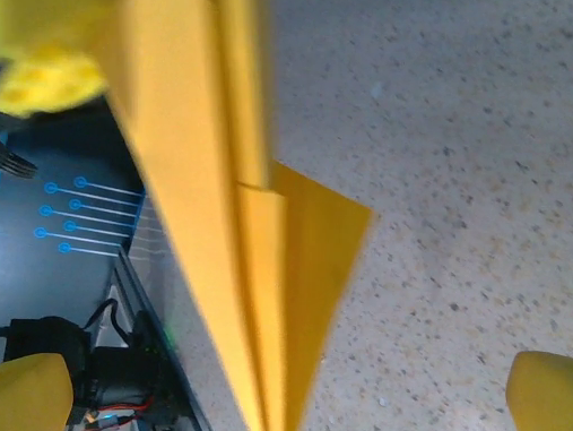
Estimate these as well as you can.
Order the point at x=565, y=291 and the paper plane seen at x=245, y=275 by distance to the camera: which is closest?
the paper plane seen at x=245, y=275
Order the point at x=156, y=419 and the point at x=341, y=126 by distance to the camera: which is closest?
the point at x=341, y=126
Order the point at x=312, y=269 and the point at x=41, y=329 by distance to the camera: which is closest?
the point at x=312, y=269
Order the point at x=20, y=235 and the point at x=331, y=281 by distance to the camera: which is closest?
the point at x=331, y=281
